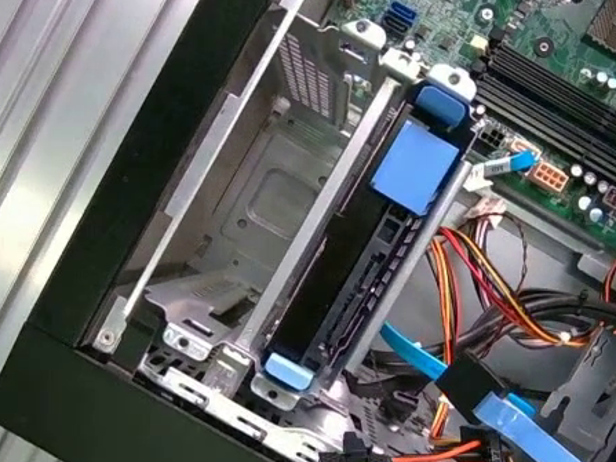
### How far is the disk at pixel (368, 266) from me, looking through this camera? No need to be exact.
around 19 centimetres

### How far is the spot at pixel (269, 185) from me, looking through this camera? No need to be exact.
around 35 centimetres

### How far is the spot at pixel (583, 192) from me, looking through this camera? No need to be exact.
around 32 centimetres

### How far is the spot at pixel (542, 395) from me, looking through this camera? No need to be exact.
around 33 centimetres

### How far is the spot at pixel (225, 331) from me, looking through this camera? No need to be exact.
around 22 centimetres

